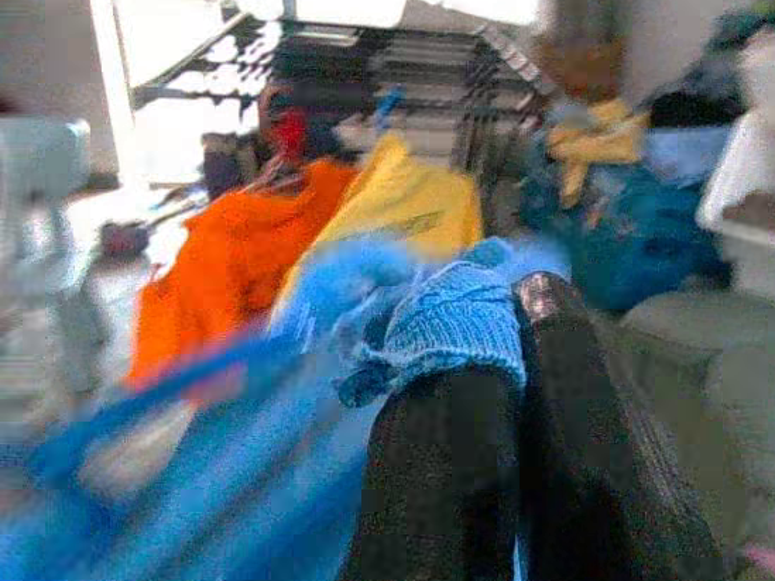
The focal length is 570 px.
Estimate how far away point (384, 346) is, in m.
0.075
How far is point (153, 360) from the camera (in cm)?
60.5
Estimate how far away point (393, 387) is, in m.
0.068
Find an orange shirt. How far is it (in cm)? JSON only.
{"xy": [243, 244], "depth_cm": 64.2}
